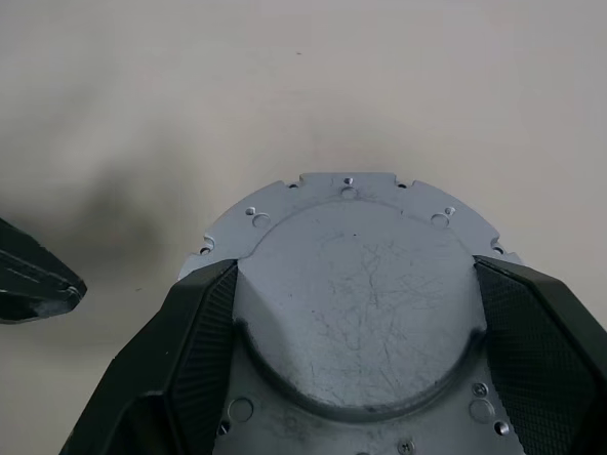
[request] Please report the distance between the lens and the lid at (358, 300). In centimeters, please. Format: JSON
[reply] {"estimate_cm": 9.0}
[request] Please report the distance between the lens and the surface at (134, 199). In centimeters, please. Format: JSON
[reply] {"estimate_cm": 17.4}
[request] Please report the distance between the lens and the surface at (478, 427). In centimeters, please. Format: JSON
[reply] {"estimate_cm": 7.8}
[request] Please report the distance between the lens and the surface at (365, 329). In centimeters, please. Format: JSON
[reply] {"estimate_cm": 8.7}
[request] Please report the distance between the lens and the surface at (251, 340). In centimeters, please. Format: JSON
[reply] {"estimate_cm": 8.7}
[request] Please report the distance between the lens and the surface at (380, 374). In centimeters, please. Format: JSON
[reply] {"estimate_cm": 8.1}
